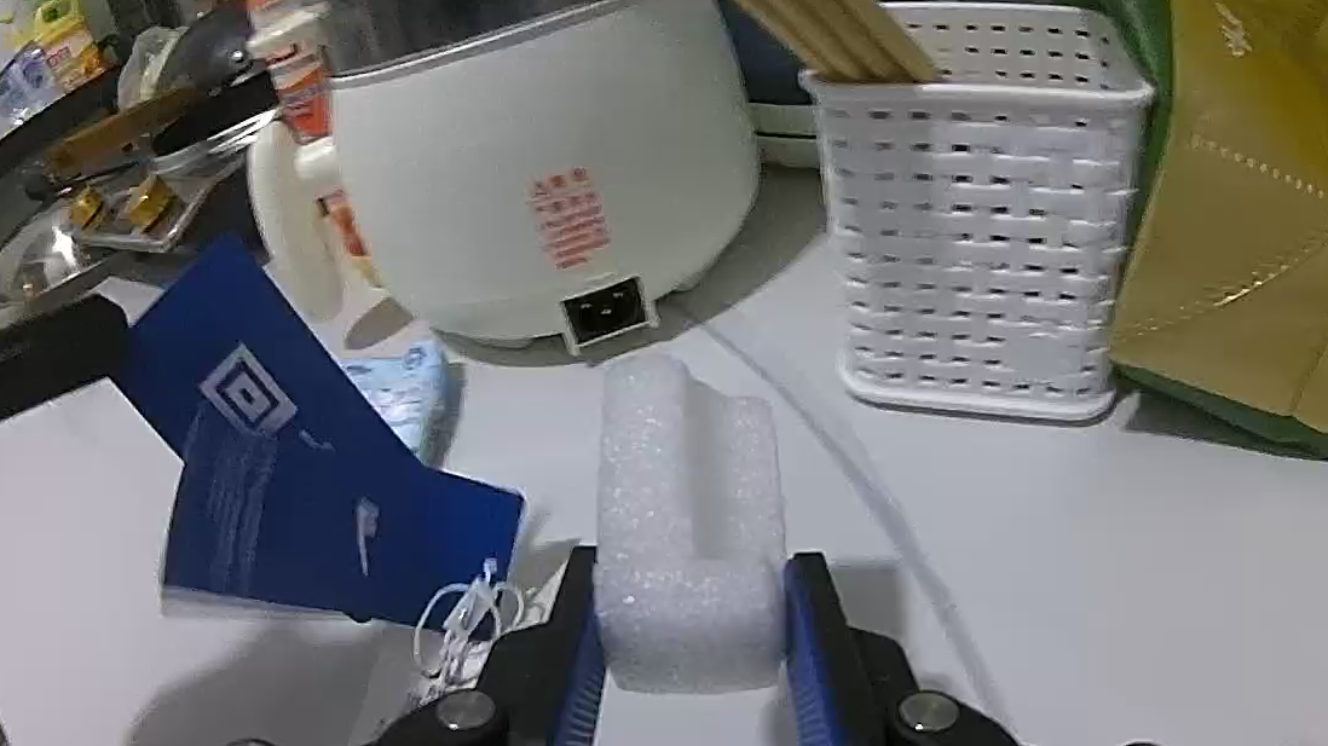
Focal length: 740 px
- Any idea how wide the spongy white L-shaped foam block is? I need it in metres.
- 0.031m
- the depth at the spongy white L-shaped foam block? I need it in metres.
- 0.112m
